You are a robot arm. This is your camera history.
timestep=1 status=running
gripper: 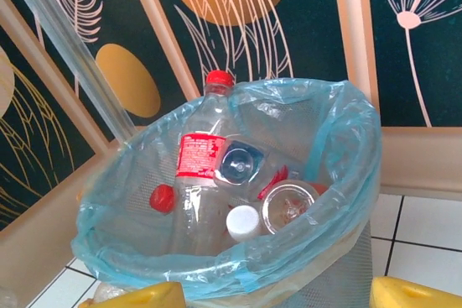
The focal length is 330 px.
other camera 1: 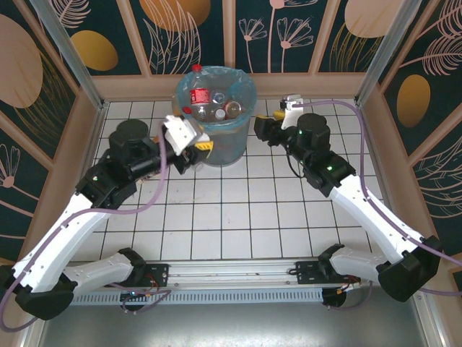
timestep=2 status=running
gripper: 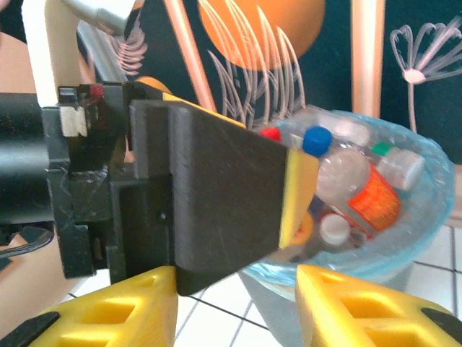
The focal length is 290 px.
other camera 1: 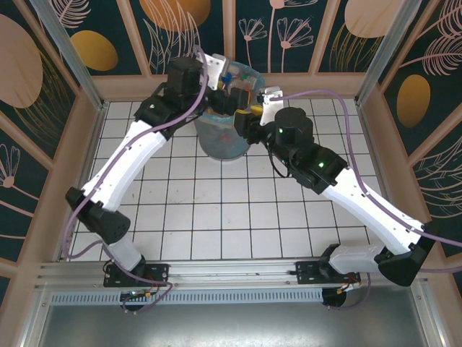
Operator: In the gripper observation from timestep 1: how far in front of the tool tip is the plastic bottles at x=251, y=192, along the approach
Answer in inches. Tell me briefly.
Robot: The plastic bottles at x=251, y=192: 7.8 in.
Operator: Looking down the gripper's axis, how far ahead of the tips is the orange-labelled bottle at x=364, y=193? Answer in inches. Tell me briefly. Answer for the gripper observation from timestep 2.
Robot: I'd say 6.7 in.
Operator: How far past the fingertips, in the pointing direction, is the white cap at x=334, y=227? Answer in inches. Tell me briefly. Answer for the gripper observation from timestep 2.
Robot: Roughly 7.3 in ahead of the tips.
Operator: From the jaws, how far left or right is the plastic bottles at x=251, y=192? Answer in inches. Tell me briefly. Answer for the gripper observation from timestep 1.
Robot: 0.7 in to the left.
